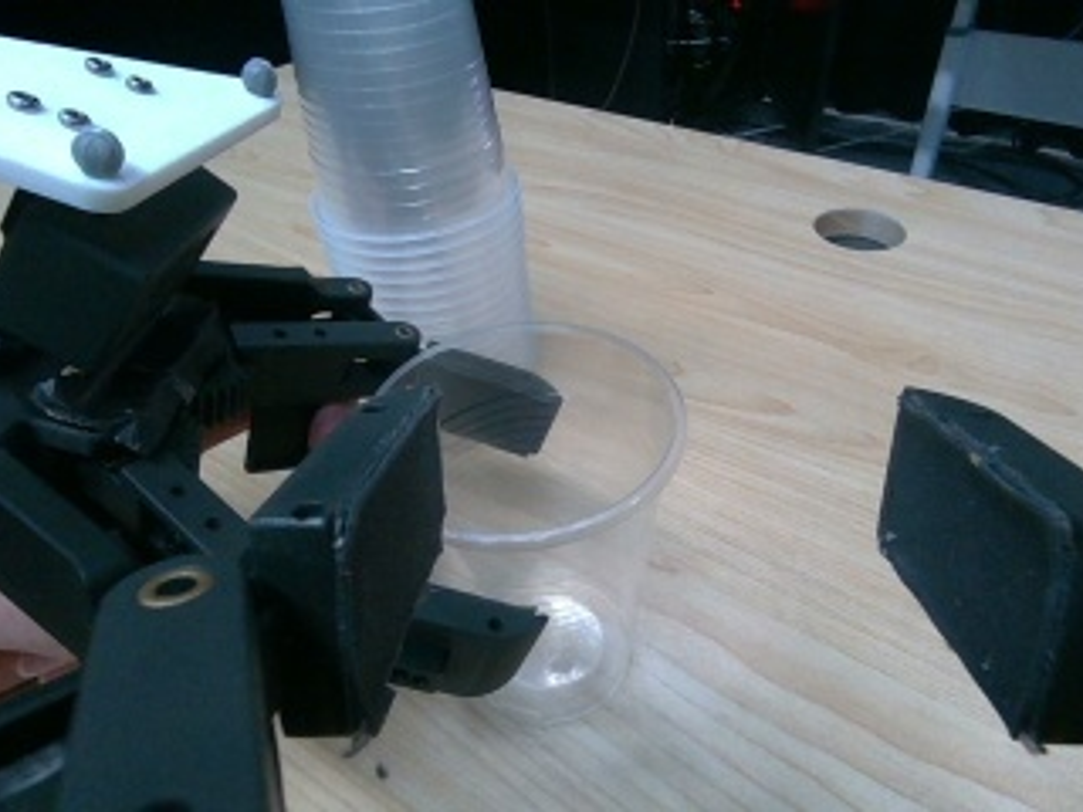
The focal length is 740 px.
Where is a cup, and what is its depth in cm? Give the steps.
Location: (553, 488)
Endpoints: (518, 327), (608, 695)
Span in pixels = √((608 - 518)² + (695 - 327)²) = 379 px
Physical span ≈ 10.4 cm
Depth = focal length · physical span / span in pixels = 740 · 10.4 / 379 = 20.3 cm
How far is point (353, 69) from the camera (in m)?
0.201
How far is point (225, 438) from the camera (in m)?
0.193
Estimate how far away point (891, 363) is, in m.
0.321
